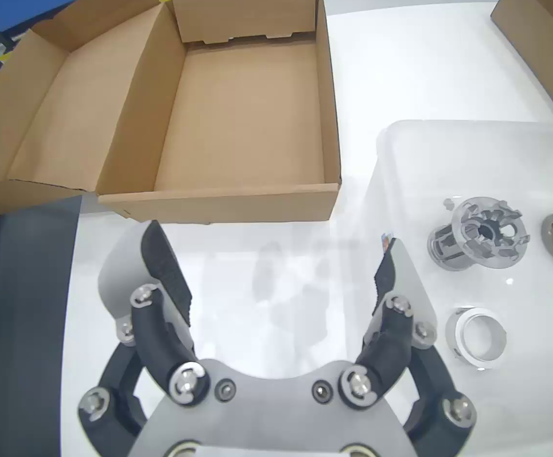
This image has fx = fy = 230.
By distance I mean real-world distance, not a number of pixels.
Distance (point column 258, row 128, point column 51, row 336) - 34.5 cm
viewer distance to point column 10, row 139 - 26.7 cm
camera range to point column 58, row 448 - 19.3 cm
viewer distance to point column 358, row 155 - 27.1 cm
